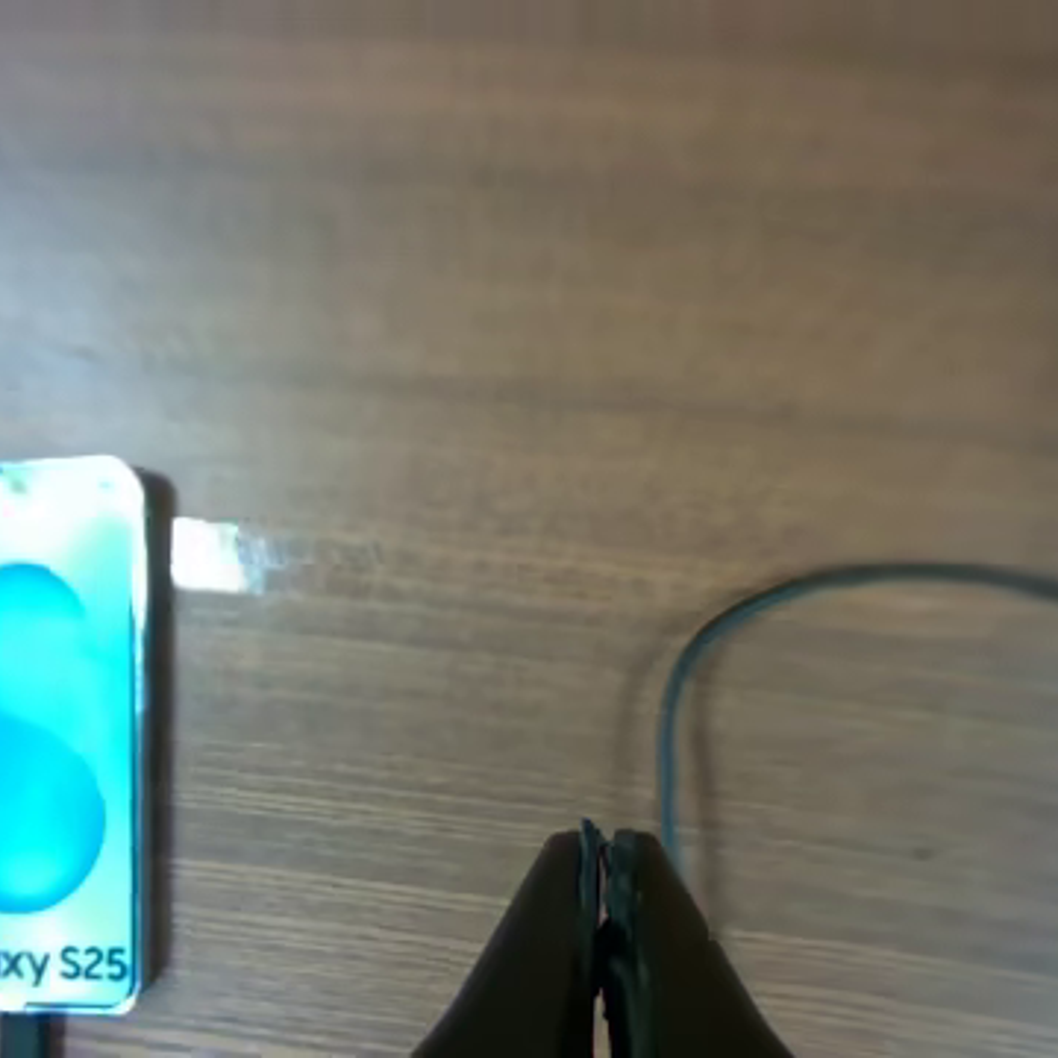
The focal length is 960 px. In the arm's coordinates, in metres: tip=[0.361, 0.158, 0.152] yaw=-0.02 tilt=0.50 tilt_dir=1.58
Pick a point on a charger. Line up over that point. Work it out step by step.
Charger: at (686, 662)
Going straight down, the gripper lands at: (617, 696)
Gap right in the image: about 0.018 m
Gap up in the image: about 0.009 m
Image right, in the arm's axes = (cos(yaw), sin(yaw)) = (cos(-0.02), sin(-0.02)) = (1.000, -0.020)
Image up, in the arm's axes = (-sin(yaw), cos(yaw)) = (0.020, 1.000)
Move = gap right * image right + gap up * image up = 0.018 * (1.000, -0.020) + 0.009 * (0.020, 1.000) = (0.018, 0.009) m
Goal = tip + move = (0.361, 0.158) + (0.018, 0.009) = (0.379, 0.167) m
Distance to move = sqrt(0.018^2 + 0.009^2) = 0.02012 m
Lined up before the move (within 0.02 m)? 0.02012 >= 0.02, so no
